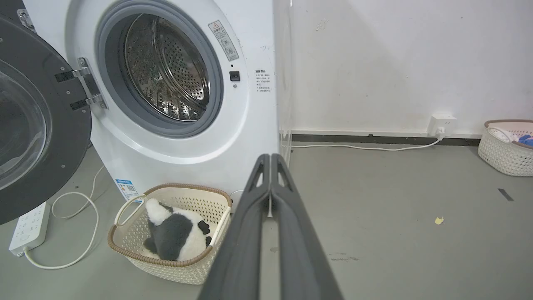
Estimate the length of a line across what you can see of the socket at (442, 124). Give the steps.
Real size ~ 10.8 cm
Edge pixels: (429, 124), (455, 124)
Apparent size = 455 - 429 = 26 px
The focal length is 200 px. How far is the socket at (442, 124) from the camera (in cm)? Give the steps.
Distance = focal length * real size / apparent size = 200 * 10.8 / 26 = 83.1 cm
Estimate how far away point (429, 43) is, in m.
0.771
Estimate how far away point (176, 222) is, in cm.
56.2
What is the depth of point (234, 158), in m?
0.562
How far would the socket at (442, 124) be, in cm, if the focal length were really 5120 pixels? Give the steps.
Distance = focal length * real size / apparent size = 5120 * 10.8 / 26 = 2126.8 cm
